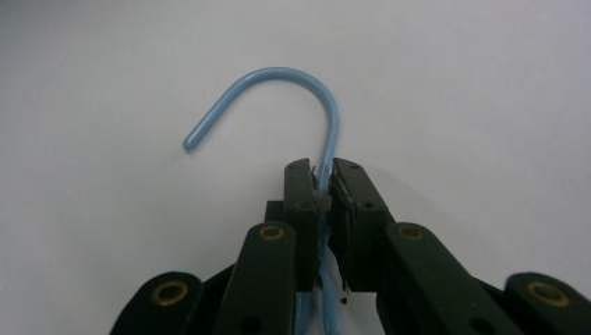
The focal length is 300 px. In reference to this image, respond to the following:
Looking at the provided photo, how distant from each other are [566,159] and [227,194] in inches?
5.10

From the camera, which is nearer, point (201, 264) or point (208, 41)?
point (201, 264)

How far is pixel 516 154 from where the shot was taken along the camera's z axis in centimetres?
11.6

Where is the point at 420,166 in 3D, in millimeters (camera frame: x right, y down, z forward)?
(48, 0, 115)

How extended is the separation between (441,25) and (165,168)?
0.136 meters

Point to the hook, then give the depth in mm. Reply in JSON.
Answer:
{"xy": [279, 73], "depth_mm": 130}

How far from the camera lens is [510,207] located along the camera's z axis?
10.9 cm

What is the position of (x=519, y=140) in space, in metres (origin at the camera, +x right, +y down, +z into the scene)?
(0.088, -0.011, 0.118)

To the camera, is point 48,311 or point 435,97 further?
point 435,97

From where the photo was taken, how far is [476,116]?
12.2cm

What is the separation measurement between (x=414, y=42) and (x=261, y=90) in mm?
72

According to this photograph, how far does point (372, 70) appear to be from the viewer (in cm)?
13.0

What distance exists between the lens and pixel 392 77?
129 mm

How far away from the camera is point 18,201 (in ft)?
0.371

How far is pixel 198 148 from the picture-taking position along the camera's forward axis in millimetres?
119

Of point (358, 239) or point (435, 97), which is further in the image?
point (435, 97)

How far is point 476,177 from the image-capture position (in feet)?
0.371

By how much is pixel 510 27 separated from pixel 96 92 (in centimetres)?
18.6
